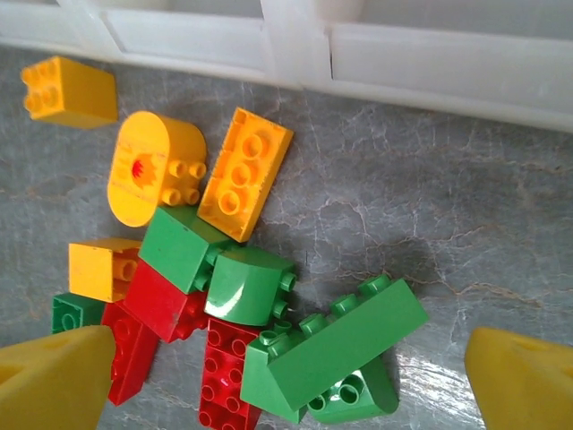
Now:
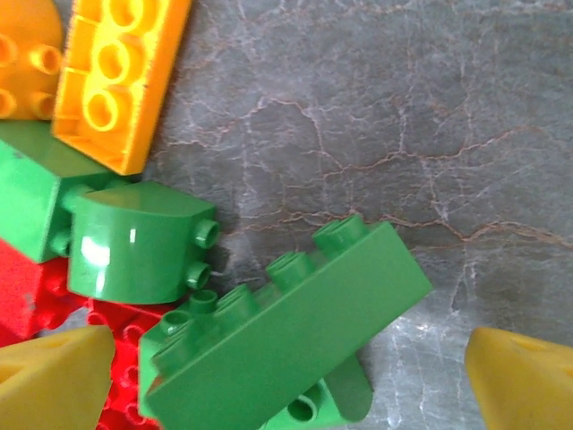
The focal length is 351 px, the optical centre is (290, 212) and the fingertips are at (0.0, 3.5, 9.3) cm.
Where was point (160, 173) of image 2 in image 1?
[259, 241]
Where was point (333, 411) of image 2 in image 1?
[369, 399]
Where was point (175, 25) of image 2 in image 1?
[280, 156]
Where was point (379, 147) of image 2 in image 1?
[401, 233]
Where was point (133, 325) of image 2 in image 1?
[239, 339]
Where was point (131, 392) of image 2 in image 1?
[230, 388]
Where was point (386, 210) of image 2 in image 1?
[406, 272]
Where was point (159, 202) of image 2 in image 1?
[262, 260]
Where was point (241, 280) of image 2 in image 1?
[308, 315]
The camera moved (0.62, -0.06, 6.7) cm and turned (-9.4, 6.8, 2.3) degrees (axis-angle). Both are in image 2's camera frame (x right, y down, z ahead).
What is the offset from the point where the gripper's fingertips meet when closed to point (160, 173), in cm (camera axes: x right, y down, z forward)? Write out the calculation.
Same point in image 1: (259, 241)
Lens distortion: small
Without the rotation = (259, 241) rotated by (9.4, -6.8, -2.3) degrees = (216, 185)
Shift in x = 216 - 160 = 56 px
Pixels from centre = 216 - 290 = -74 px
Depth = (focal length * move right - pixels from centre * move ahead) / shift = (351 * 0.62 - (-74) * 6.7) / 56 = (217.62 - (-495.8)) / 56 = 713.42 / 56 = 12.7 cm
Right of the camera = (x - centre x) * depth / focal length = (160 - 290) * 12.7 / 351 = -4.7 cm
Down from the camera = (y - centre y) * depth / focal length = (173 - 212) * 12.7 / 351 = -1.4 cm
Offset = (right, down, depth) - fingertips = (-4.7, -1.4, 12.7) - (0.0, 3.5, 9.3) = (-4.7, -4.9, 3.4) cm
Between the fingers? no
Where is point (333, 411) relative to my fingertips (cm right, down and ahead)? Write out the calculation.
Same point in image 1: (369, 399)
Lens distortion: small
Without the rotation = (369, 399) rotated by (9.4, -6.8, -2.3) degrees = (328, 325)
Shift in y = 325 - 411 = -86 px
Pixels from centre = 325 - 212 = 113 px
Depth = (focal length * move down - pixels from centre * move ahead) / shift = (351 * (-0.06) - 113 * 6.7) / (-86) = (-21.06 - 757.1) / (-86) = -778.16 / (-86) = 9.0 cm
Right of the camera = (x - centre x) * depth / focal length = (333 - 290) * 9.0 / 351 = 1.1 cm
Down from the camera = (y - centre y) * depth / focal length = (411 - 212) * 9.0 / 351 = 5.1 cm
Offset = (right, down, depth) - fingertips = (1.1, 5.1, 9.0) - (0.0, 3.5, 9.3) = (1.1, 1.6, -0.3) cm
Between the fingers? maybe
